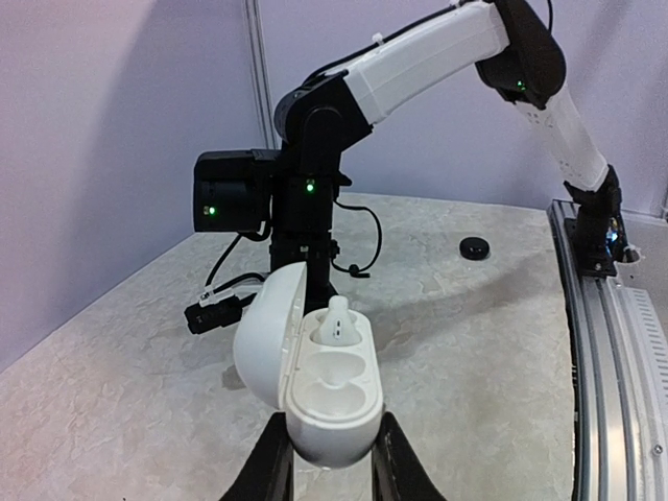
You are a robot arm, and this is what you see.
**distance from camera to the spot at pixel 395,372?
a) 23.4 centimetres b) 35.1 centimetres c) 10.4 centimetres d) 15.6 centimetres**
b)

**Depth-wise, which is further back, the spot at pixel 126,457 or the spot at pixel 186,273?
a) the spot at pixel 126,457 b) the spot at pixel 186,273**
b)

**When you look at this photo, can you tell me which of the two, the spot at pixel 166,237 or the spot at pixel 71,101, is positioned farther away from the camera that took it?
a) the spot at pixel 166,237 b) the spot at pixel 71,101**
a)

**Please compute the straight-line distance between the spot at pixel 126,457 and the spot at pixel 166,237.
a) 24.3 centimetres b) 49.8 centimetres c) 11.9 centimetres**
b)

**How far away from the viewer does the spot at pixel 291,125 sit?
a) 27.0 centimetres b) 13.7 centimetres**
a)

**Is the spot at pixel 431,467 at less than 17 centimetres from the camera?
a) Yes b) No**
b)

